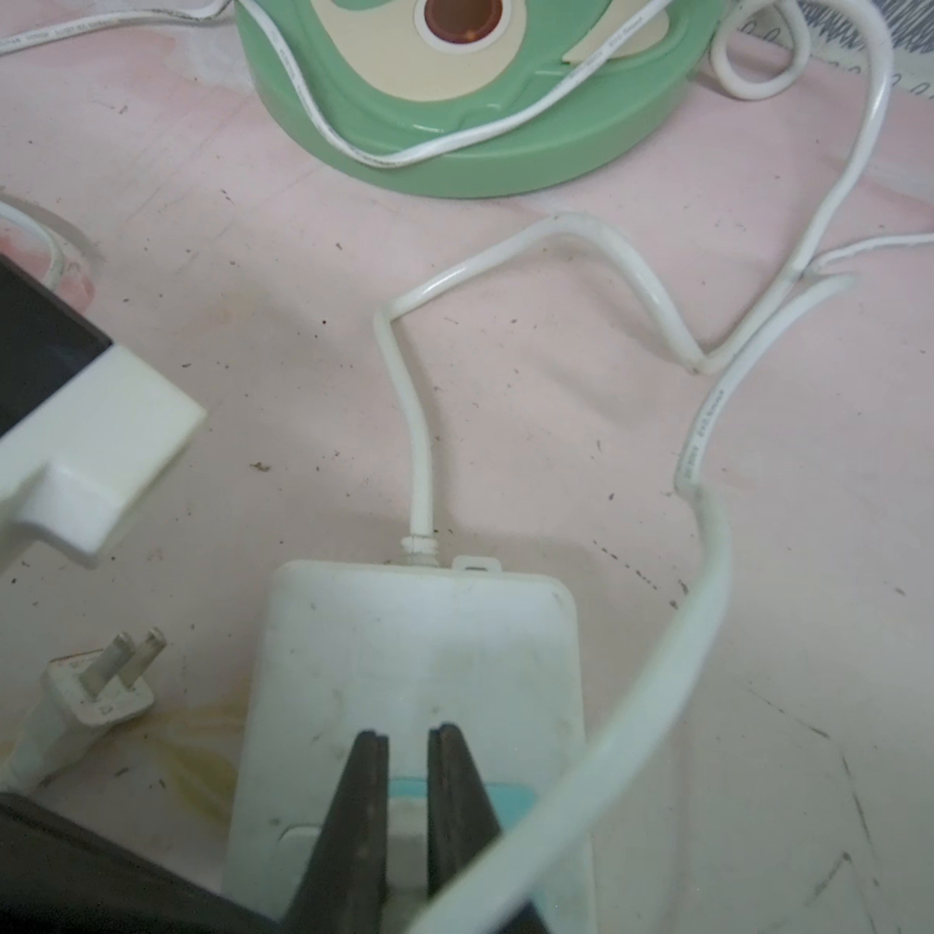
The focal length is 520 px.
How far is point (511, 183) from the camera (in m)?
0.211
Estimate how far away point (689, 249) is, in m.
0.213
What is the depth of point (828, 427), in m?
0.184
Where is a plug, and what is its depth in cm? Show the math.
Position in the image: (95, 692)
Opposite edges: (45, 670), (96, 740)
Size in the image = √((96 − 45)² + (740 − 670)²) = 87 px
Actual size ≈ 2.4 cm
Distance from the camera = focal length × actual size / size in the image = 520 × 2.4 / 87 = 14.3 cm
